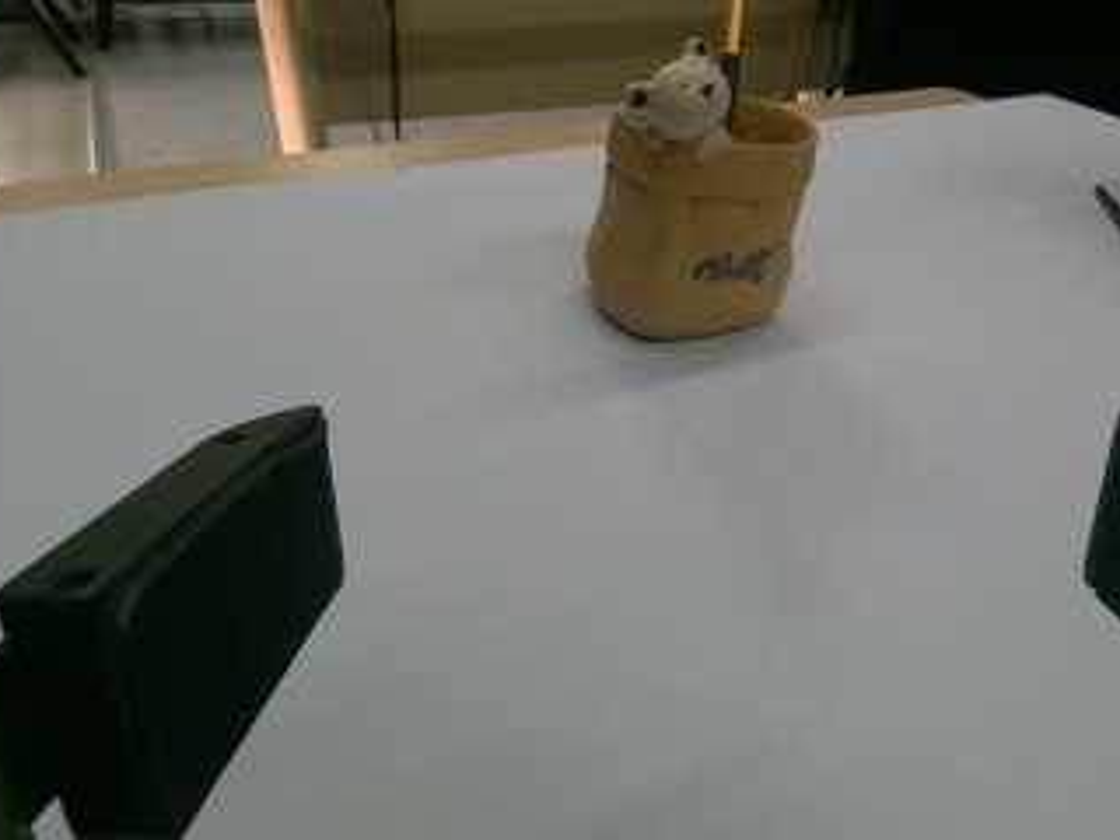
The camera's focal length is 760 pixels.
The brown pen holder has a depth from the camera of 27.4 centimetres.
